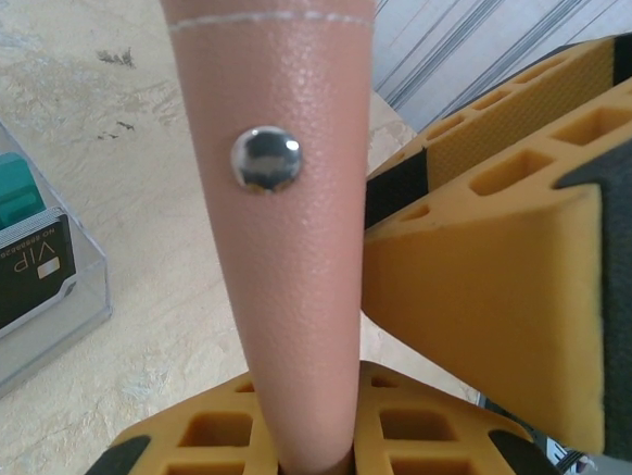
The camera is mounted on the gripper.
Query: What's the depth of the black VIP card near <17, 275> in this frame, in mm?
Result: Approximately 194 mm
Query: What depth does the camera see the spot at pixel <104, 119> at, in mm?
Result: Approximately 312 mm
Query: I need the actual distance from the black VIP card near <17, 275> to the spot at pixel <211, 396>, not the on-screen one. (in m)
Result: Approximately 0.168 m
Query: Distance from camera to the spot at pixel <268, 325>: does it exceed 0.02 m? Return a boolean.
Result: True
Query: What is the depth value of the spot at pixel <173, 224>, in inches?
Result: Approximately 11.8 in
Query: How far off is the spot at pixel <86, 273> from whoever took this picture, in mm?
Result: Approximately 243 mm
